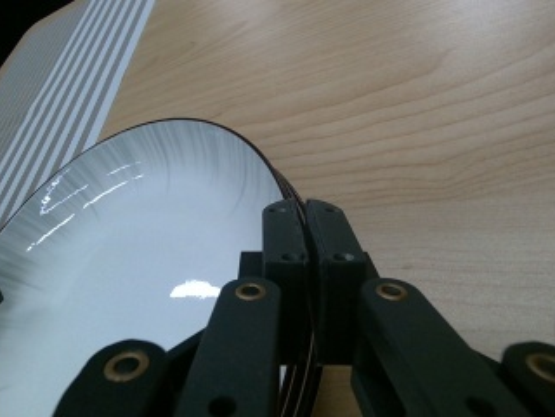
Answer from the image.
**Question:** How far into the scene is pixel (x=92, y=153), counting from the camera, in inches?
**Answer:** 7.6 inches

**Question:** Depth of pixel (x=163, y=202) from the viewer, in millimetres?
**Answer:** 190 millimetres

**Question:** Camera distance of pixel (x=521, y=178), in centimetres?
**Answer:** 14.1 centimetres

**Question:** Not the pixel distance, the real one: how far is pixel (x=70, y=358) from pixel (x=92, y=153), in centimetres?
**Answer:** 10.3 centimetres

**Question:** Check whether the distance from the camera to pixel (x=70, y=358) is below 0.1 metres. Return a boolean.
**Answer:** false

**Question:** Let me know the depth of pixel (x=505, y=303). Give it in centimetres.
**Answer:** 12.4 centimetres

